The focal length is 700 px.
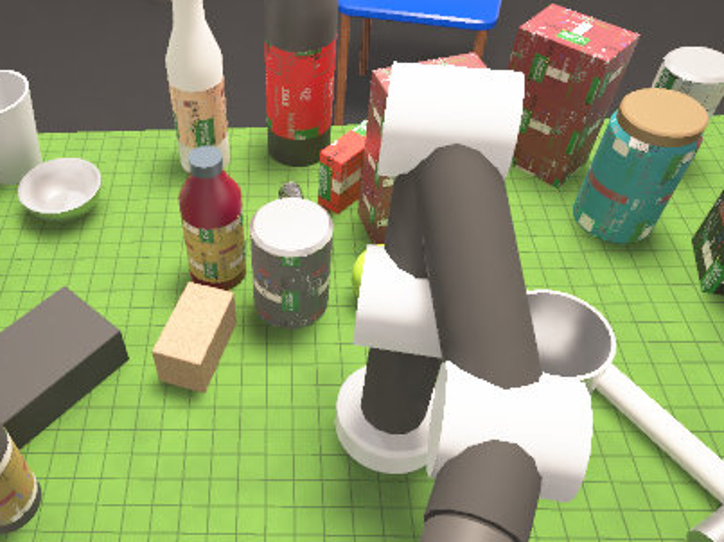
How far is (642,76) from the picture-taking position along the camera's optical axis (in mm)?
2690

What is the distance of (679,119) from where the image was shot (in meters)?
0.700

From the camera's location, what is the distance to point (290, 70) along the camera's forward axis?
0.743m

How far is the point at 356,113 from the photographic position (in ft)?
8.065

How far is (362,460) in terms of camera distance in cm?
57.8

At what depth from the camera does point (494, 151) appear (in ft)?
1.421

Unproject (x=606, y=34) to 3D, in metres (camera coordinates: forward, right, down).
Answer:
(0.754, 0.233, -0.231)

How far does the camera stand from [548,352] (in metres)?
0.632

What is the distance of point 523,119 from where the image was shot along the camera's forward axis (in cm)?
81.7

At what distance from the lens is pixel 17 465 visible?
48.3 centimetres

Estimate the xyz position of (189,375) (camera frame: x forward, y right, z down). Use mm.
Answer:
(601, -154, 94)
